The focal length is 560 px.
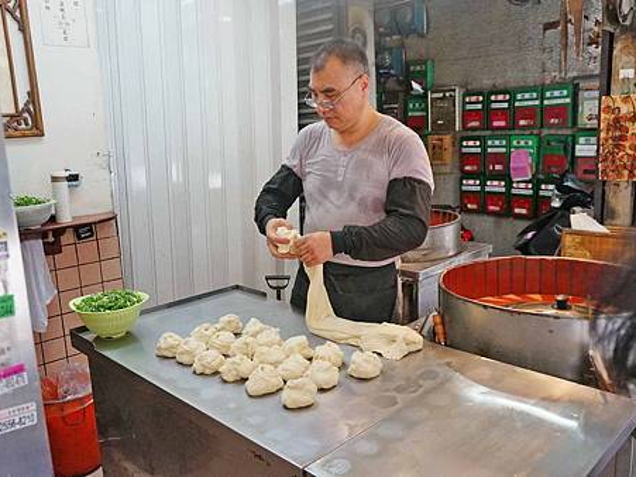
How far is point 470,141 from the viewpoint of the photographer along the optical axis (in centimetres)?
444

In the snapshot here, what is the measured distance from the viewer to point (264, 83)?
11.6ft

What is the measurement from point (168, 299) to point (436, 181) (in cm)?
254

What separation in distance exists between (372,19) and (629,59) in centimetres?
261

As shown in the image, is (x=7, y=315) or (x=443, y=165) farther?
(x=443, y=165)

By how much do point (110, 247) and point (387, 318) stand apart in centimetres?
169

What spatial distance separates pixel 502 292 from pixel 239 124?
7.31 feet

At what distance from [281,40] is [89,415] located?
241 cm

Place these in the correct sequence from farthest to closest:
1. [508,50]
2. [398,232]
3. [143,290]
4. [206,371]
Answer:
[508,50] → [143,290] → [398,232] → [206,371]

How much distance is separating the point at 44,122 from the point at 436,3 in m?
3.18

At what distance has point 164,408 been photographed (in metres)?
1.36

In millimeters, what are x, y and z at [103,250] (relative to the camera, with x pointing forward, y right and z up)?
(2995, -1153, -64)

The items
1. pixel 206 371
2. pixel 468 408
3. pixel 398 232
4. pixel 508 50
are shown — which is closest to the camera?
pixel 468 408

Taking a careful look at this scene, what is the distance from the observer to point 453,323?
1.52 meters

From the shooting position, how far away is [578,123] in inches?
152

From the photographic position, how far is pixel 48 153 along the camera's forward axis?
2.78 meters

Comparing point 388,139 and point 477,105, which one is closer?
point 388,139

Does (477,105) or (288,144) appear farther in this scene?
(477,105)

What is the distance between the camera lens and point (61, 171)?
2.79 m

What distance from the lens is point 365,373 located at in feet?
4.31

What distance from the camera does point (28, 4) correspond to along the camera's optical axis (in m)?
2.63

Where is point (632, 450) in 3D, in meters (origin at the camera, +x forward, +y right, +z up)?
(1.17, 0.66, -0.45)

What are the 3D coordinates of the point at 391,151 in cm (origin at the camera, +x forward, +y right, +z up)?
(190, 25, 30)
